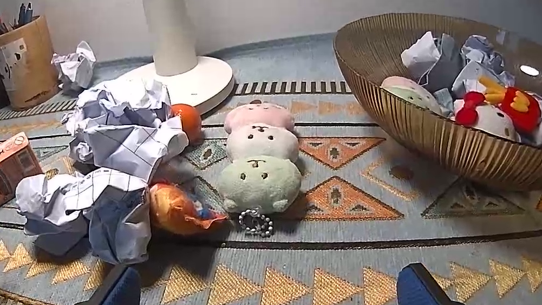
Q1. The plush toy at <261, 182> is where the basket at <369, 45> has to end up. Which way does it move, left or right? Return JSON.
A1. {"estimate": "left"}

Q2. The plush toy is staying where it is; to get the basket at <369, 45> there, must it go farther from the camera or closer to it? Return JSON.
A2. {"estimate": "closer"}

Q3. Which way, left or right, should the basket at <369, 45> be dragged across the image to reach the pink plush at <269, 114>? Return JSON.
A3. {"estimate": "left"}

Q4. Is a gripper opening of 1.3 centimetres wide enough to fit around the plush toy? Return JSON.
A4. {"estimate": false}

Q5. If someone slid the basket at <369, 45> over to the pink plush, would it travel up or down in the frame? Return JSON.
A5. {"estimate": "down"}

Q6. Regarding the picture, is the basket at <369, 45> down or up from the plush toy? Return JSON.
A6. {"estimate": "up"}

